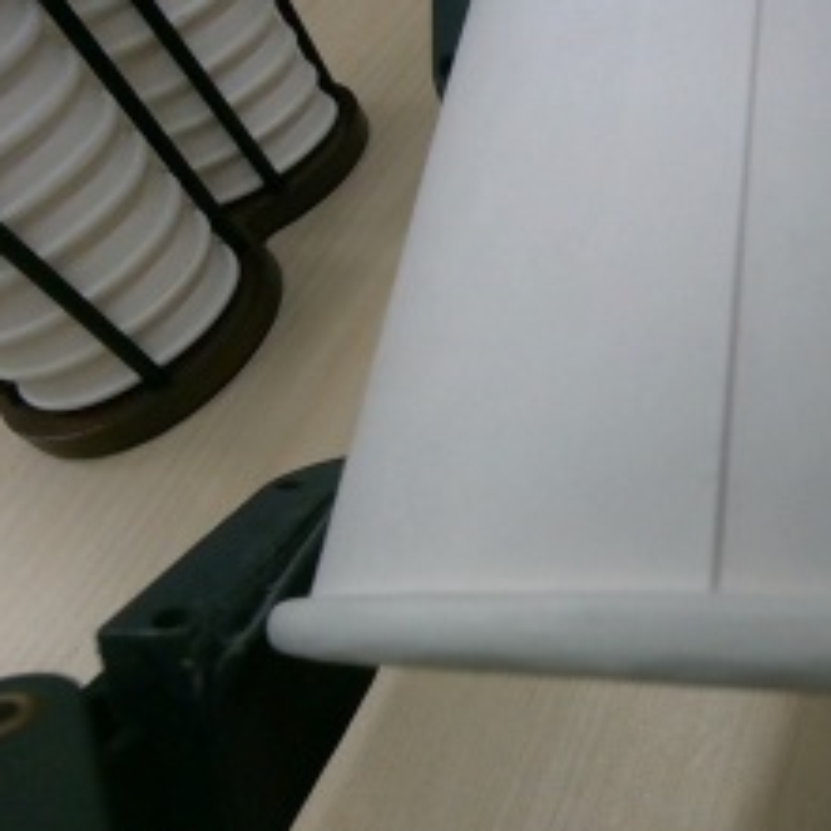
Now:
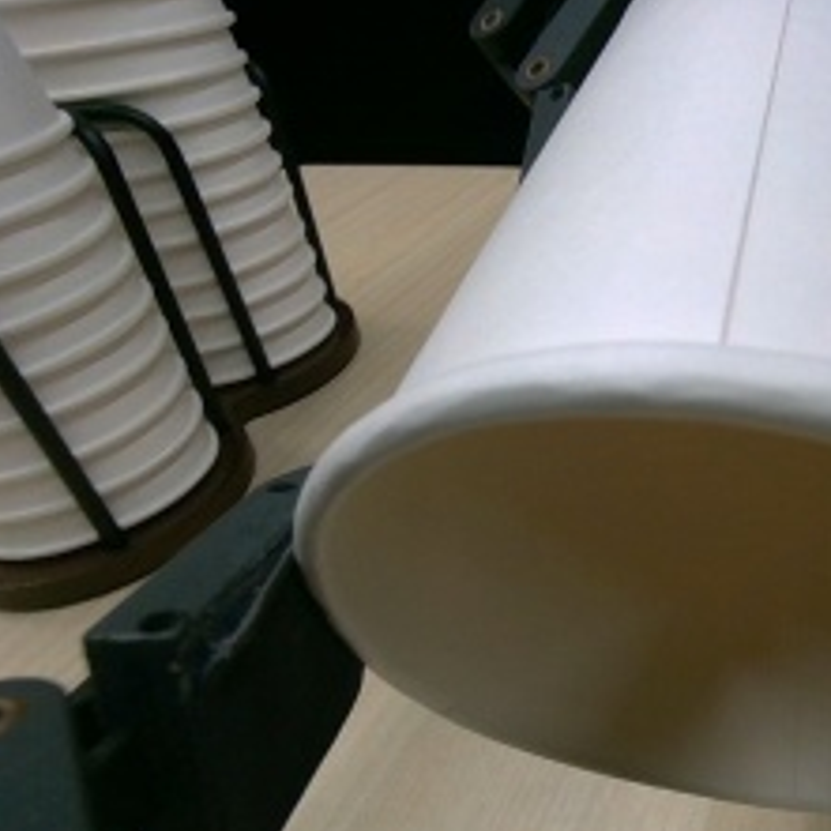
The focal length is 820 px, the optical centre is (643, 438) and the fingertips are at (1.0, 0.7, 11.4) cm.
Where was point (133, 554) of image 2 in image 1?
[179, 390]
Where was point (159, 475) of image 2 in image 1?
[184, 304]
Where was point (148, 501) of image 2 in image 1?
[180, 334]
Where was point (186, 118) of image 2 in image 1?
out of view
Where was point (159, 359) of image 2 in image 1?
[145, 180]
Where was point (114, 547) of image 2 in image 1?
[159, 385]
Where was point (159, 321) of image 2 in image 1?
[136, 139]
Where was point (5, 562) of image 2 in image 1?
[65, 413]
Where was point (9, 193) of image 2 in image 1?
out of view
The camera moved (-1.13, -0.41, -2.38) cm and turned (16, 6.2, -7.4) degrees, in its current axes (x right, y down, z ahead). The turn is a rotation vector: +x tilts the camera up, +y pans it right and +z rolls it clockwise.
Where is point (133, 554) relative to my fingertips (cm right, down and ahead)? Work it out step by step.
In image 1: (179, 390)
Lens distortion: small
Corrected for the turn = (179, 390) rotated by (-16, -6.2, 7.4) degrees = (42, 555)
Parallax in x = 42 - 133 = -91 px
Pixels from centre = 42 - 643 = -601 px
Depth = (focal length × move right - pixels from centre × move ahead) / parallax = (820 × (-1.13) - (-601) × (-2.38)) / (-91) = (-926.6 - 1430.38) / (-91) = -2356.98 / (-91) = 25.9 cm
Right of the camera ≈ -16.3 cm
Down from the camera ≈ 3.7 cm
Offset = (right, down, depth) - fingertips = (-16.3, 3.7, 25.9) - (1.0, 0.7, 11.4) = (-17.3, 3.0, 14.5) cm
Would closing now pinch that exact spot? no
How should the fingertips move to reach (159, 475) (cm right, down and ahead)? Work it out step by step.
In image 1: (184, 304)
Lens distortion: small
Corrected for the turn = (184, 304) rotated by (-16, -6.2, 7.4) degrees = (76, 466)
Parallax in x = 76 - 159 = -83 px
Pixels from centre = 76 - 643 = -567 px
Depth = (focal length × move right - pixels from centre × move ahead) / parallax = (820 × (-1.13) - (-567) × (-2.38)) / (-83) = (-926.6 - 1349.46) / (-83) = -2276.06 / (-83) = 27.4 cm
Right of the camera ≈ -16.3 cm
Down from the camera ≈ 1.3 cm
Offset = (right, down, depth) - fingertips = (-16.3, 1.3, 27.4) - (1.0, 0.7, 11.4) = (-17.3, 0.6, 16.0) cm
Would closing now pinch that exact spot? no
